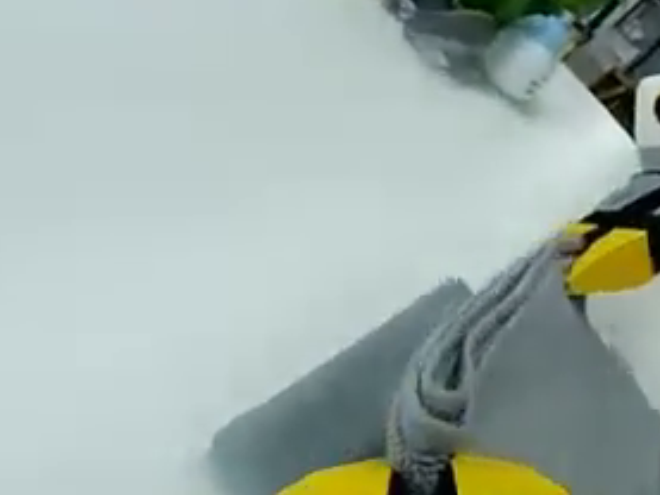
The spot at pixel (x=198, y=336) is how far from the camera in cm?
18.5 cm
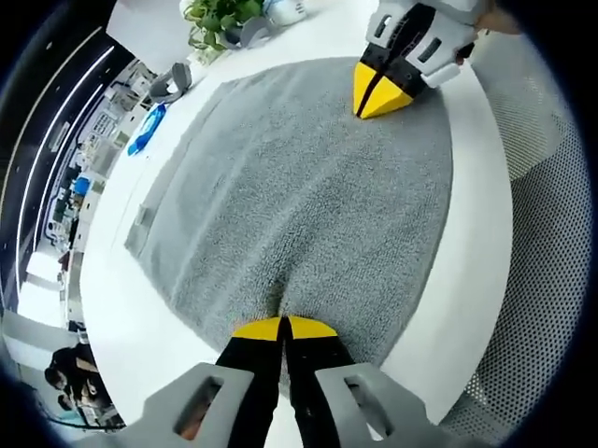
The spot at pixel (x=390, y=366) is how far from the camera in cm?
8.4 cm
